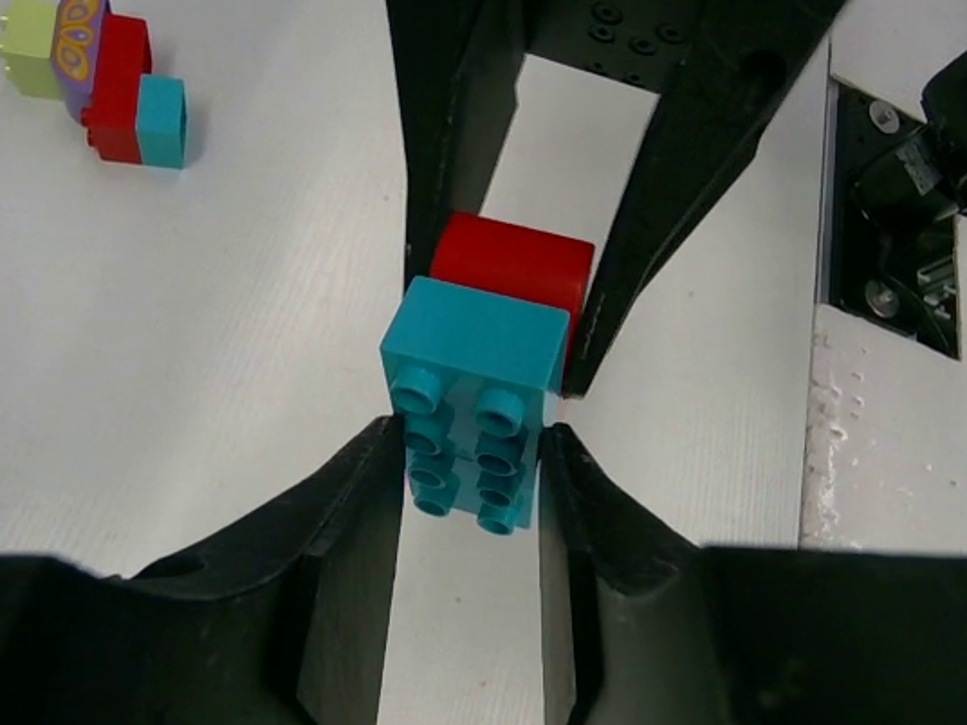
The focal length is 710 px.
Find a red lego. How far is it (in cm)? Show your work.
Pixel: (511, 260)
Opposite edges: (438, 244), (582, 296)
Size in pixels = sqrt((582 - 438)^2 + (296 - 244)^2) = 153 px
Physical size: about 3.1 cm
Depth = focal length * physical size / size in pixels = 710 * 3.1 / 153 = 14.4 cm
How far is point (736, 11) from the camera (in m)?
0.105
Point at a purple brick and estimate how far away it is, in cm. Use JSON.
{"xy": [83, 8], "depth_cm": 33.1}
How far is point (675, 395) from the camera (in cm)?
41.2
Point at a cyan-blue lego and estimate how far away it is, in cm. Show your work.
Pixel: (471, 356)
Opposite edges: (390, 390), (541, 423)
Size in pixels = sqrt((541 - 390)^2 + (423 - 390)^2) = 155 px
Physical size: about 2.8 cm
Depth = focal length * physical size / size in pixels = 710 * 2.8 / 155 = 12.8 cm
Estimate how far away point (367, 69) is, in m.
0.410
